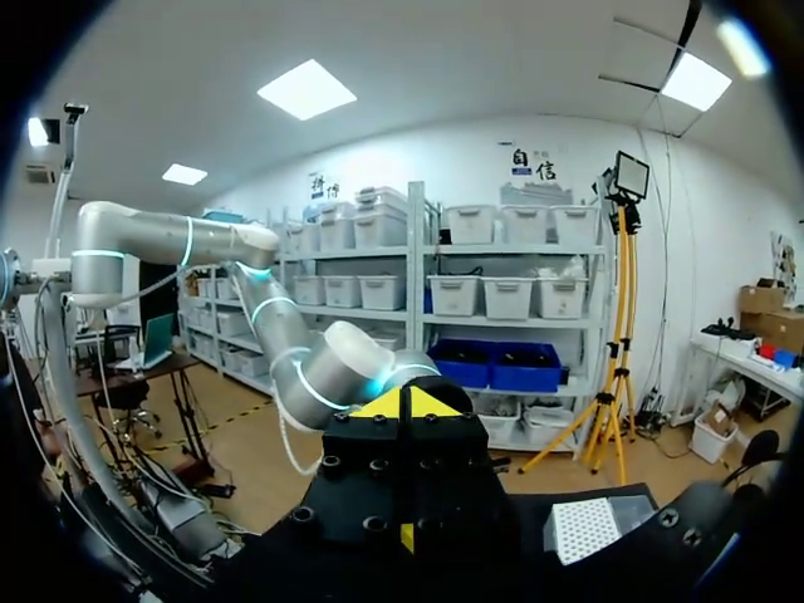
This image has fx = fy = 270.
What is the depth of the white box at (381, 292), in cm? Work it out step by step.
Real size: about 22.6 cm
Opposite edges: (381, 275), (381, 309)
Size in the image = 309 - 275 = 34 px
Distance = focal length * real size / size in the image = 270 * 22.6 / 34 = 179.5 cm
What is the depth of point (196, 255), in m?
0.399
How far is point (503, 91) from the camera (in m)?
1.505
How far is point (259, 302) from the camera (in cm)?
45.1
